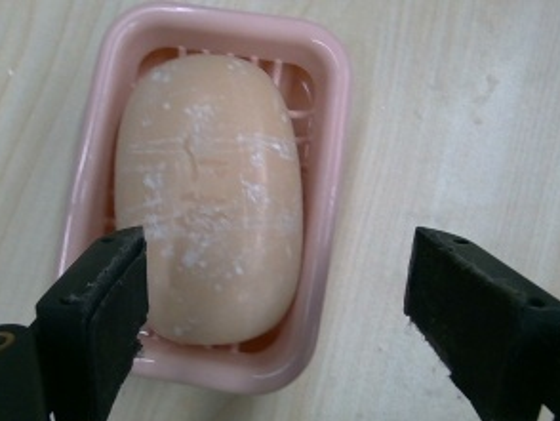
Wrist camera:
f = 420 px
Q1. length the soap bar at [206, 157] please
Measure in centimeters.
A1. 8.8 centimeters

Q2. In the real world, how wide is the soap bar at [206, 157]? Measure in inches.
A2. 2.2 inches

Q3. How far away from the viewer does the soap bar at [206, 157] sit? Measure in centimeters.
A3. 11.7 centimeters

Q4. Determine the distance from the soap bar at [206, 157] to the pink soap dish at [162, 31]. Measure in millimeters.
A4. 60 millimeters

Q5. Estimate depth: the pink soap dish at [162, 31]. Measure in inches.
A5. 5.7 inches

